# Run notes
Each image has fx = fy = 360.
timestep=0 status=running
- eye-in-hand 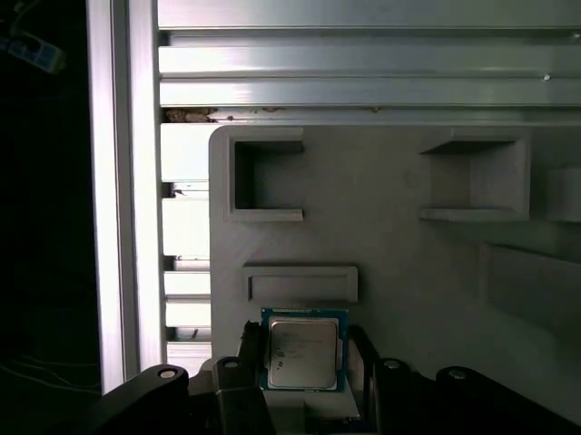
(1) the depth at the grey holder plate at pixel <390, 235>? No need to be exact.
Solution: ~7 inches
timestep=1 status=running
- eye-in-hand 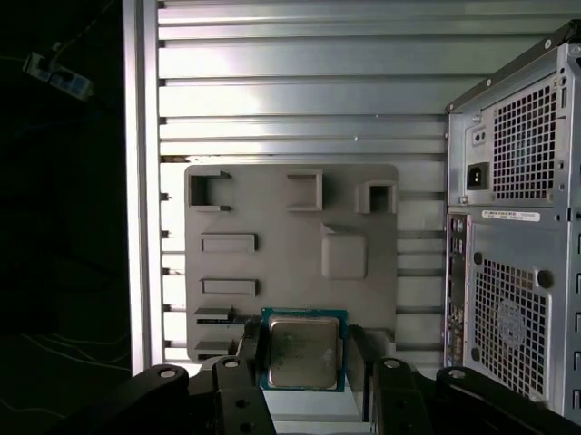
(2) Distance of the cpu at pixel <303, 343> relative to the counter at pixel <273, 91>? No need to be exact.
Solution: ~11 inches
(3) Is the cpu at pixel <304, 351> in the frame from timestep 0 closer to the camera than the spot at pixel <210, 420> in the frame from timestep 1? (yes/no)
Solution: no
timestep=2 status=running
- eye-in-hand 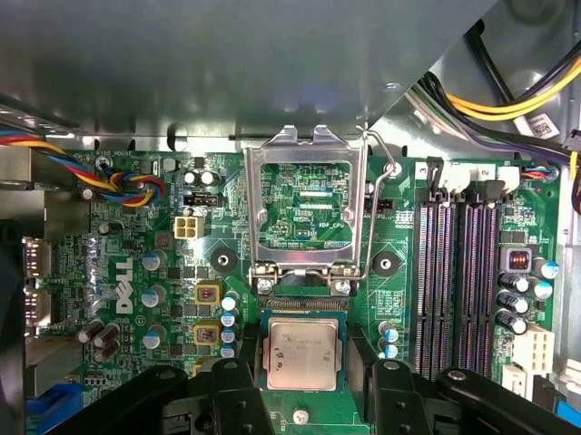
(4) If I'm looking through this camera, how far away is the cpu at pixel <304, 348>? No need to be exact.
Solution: ~6 inches
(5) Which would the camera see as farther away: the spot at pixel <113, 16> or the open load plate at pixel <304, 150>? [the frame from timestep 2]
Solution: the open load plate at pixel <304, 150>
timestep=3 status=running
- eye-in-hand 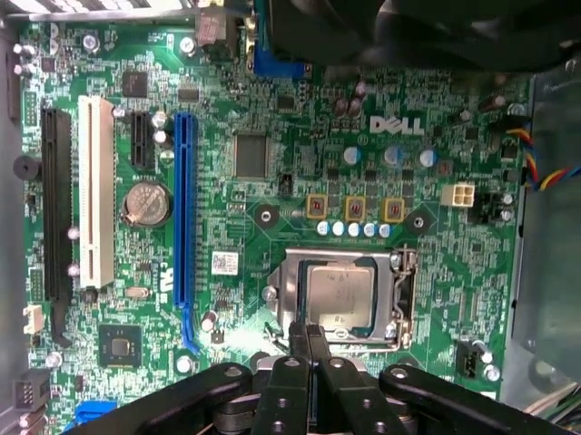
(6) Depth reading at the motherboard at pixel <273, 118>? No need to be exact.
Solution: ~7 inches
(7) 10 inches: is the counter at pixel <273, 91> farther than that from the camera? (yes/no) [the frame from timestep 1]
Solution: yes
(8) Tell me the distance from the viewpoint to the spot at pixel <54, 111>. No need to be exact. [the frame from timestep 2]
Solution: ~5 inches
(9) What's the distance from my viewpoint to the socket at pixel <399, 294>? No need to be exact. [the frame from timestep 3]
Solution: ~7 inches
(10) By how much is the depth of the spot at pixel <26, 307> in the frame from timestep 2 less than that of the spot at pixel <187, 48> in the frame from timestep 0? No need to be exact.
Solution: 1 inch
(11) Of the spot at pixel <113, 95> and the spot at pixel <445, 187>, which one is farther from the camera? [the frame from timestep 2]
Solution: the spot at pixel <445, 187>
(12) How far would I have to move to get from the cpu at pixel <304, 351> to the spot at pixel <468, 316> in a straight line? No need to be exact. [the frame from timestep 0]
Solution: ~4 inches
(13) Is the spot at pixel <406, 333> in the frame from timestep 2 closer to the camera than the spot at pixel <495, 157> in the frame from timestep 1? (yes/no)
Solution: yes
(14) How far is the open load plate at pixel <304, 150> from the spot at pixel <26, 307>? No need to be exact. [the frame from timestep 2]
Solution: ~6 inches
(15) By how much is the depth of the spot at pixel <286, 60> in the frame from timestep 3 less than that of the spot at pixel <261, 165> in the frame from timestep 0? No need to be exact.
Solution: 3 inches
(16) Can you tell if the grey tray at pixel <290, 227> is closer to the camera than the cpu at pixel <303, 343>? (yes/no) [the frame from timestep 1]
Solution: no
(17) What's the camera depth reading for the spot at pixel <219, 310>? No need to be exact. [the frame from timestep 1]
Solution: ~14 inches
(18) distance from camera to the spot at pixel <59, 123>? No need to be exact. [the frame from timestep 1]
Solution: ~47 inches
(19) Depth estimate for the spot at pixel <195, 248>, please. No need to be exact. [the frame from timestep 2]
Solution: ~7 inches
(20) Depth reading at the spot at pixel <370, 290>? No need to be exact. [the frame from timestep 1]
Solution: ~15 inches
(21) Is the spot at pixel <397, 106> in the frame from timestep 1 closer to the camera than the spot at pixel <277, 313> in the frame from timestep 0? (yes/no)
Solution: no
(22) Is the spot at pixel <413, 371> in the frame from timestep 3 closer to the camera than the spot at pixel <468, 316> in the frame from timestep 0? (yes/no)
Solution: yes
